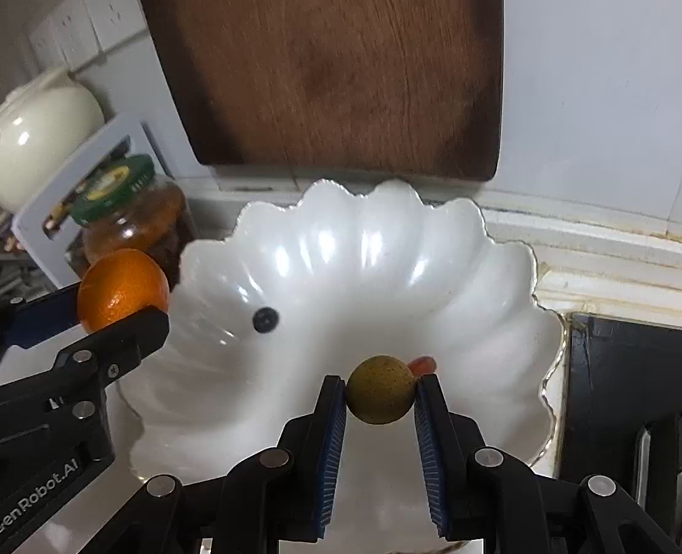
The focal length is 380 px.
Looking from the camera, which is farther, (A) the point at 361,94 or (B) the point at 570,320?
(B) the point at 570,320

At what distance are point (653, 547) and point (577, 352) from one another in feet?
0.741

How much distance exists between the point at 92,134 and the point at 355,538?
1.360 feet

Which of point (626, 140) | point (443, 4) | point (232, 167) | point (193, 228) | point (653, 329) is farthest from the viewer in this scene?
point (232, 167)

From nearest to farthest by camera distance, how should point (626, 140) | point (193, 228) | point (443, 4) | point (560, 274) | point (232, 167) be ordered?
point (443, 4) < point (626, 140) < point (560, 274) < point (193, 228) < point (232, 167)

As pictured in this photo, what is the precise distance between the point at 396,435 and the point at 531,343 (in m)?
0.102

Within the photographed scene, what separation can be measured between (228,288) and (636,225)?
13.46 inches

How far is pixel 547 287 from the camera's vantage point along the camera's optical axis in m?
0.279

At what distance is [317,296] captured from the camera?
1.028ft

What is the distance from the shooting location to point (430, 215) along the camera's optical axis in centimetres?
28.7

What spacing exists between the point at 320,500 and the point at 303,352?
21.9 centimetres

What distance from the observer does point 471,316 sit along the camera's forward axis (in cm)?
25.8

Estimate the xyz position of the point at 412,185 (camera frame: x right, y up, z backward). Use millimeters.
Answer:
(58, 76, -304)

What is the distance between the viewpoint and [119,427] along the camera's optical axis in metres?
0.276

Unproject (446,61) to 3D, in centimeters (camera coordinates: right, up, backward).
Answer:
(5.8, 12.5, -18.8)

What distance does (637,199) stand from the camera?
222 mm

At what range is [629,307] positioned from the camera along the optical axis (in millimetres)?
244

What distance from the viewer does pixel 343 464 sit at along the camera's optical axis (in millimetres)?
220

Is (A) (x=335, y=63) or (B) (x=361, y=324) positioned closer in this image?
(A) (x=335, y=63)

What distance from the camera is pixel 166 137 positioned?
1.216 feet

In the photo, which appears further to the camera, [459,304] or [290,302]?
[290,302]

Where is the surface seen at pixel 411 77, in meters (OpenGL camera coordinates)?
(0.040, 0.121, -0.205)

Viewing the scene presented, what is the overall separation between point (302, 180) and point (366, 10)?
0.189 metres
